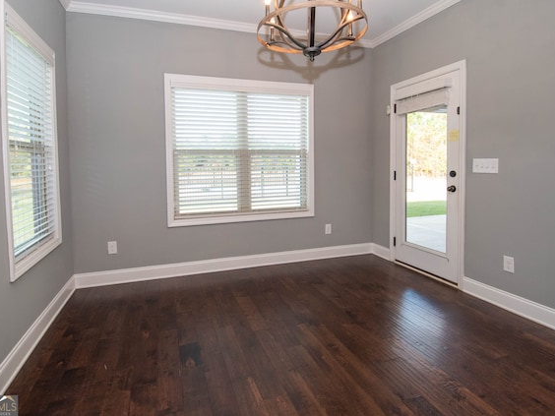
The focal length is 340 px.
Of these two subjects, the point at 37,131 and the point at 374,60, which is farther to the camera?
the point at 374,60

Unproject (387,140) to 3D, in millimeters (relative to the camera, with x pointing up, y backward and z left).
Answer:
(862, -4397, -1393)

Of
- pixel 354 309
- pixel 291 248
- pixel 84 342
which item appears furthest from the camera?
pixel 291 248

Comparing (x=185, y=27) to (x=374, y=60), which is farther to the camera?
(x=374, y=60)

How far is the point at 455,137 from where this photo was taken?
3376 millimetres

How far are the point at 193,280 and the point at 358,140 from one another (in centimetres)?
278

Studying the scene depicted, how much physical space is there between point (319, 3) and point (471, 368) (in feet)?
7.67

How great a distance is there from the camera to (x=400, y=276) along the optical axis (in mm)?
3803

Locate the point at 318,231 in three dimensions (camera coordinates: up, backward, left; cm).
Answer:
(-31, -452, -53)

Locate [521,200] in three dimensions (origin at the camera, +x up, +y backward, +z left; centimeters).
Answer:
(6, -283, -197)

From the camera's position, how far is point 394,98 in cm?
420

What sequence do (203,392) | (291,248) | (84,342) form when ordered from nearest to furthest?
(203,392) → (84,342) → (291,248)

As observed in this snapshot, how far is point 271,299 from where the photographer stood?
3.20m

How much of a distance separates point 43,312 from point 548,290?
3838mm

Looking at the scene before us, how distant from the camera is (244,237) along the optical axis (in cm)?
416

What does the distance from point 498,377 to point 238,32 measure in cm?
395

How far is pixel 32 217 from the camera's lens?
248 cm

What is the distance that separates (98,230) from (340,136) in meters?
3.10

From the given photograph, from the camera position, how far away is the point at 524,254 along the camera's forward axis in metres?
2.82

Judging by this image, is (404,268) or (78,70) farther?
(404,268)

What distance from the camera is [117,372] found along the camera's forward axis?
2.05 meters

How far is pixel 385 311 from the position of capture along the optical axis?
2.92 m

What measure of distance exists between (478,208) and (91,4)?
419 centimetres
